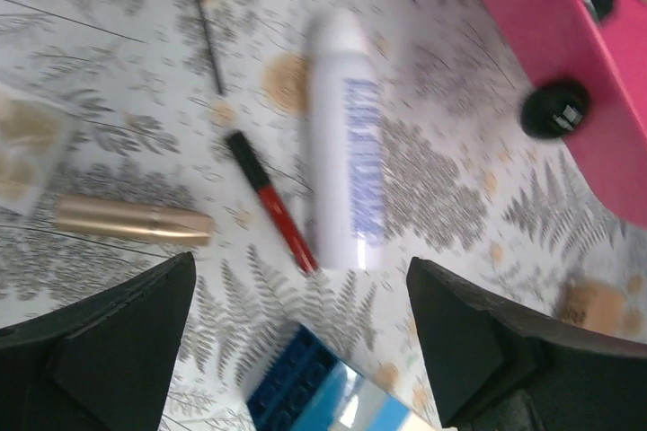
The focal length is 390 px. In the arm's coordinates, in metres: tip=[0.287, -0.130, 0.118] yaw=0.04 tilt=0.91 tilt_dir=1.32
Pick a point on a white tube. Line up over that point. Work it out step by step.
White tube: at (345, 144)
Spot straight below the gripper: (245, 246)
Gap right in the image: about 0.049 m
Gap up in the image: about 0.061 m
Image right, in the arm's axes = (cos(yaw), sin(yaw)) = (cos(0.04), sin(0.04)) = (0.999, 0.040)
Image up, in the arm's axes = (-sin(yaw), cos(yaw)) = (-0.040, 0.999)
Move = gap right * image right + gap up * image up = 0.049 * (0.999, 0.040) + 0.061 * (-0.040, 0.999) = (0.047, 0.063) m
Goal = tip + move = (0.287, -0.130) + (0.047, 0.063) = (0.334, -0.067) m
Length of the move = sqrt(0.047^2 + 0.063^2) = 0.079 m
Lined up to begin with (within 0.02 m)? 0.079 >= 0.02, so no
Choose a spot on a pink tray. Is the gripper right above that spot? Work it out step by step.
Pink tray: at (623, 153)
Spot straight below the gripper: (245, 246)
Gap right in the image: about 0.158 m
Gap up in the image: about 0.051 m
Image right, in the arm's axes = (cos(yaw), sin(yaw)) = (cos(0.04), sin(0.04)) = (0.999, 0.040)
Image up, in the arm's axes = (-sin(yaw), cos(yaw)) = (-0.040, 0.999)
Move = gap right * image right + gap up * image up = 0.158 * (0.999, 0.040) + 0.051 * (-0.040, 0.999) = (0.156, 0.057) m
Goal = tip + move = (0.287, -0.130) + (0.156, 0.057) = (0.443, -0.073) m
Length of the move = sqrt(0.156^2 + 0.057^2) = 0.166 m
Lined up (within 0.02 m)? 0.166 >= 0.02, so no
